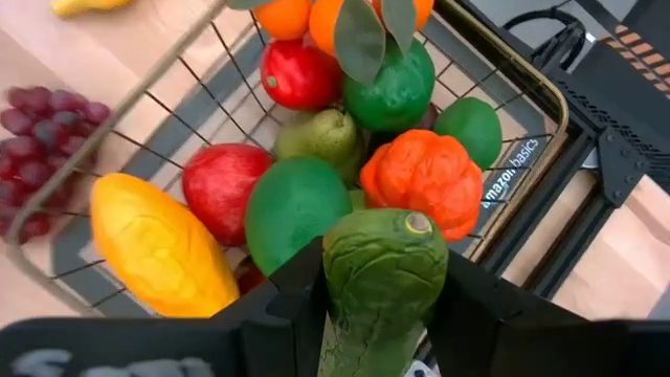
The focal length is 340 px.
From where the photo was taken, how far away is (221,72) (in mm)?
317

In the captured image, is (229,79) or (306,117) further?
(229,79)

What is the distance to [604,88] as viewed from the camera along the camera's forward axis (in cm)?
132.4

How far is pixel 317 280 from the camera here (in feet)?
0.26

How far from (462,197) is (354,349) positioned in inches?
5.10

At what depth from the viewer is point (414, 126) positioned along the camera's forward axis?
23.8 centimetres

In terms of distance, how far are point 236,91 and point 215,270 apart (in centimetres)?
18.2

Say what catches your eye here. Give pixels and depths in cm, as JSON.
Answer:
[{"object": "mango", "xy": [156, 246], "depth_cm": 18.6}, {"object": "green cucumber", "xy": [381, 262], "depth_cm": 7.4}]

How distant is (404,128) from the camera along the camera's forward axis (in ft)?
0.77

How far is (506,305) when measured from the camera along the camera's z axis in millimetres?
61

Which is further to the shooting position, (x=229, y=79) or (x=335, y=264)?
(x=229, y=79)

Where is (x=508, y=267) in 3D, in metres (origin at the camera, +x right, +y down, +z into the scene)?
(0.168, 0.076, 0.328)

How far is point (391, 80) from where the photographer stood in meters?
0.21

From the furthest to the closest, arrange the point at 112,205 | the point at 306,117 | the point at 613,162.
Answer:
the point at 613,162
the point at 306,117
the point at 112,205

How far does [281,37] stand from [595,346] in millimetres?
214

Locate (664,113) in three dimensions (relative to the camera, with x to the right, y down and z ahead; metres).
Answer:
(1.322, -0.309, 1.349)

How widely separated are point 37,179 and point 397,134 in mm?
271

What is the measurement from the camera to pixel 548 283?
318mm
